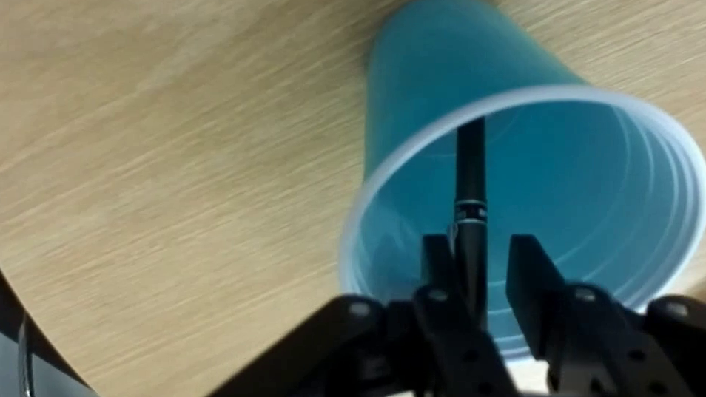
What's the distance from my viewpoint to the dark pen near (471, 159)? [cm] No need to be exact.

17 cm

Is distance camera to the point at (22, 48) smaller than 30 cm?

Yep

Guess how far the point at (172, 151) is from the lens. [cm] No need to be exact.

25 cm

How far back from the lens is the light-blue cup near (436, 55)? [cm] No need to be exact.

16 cm

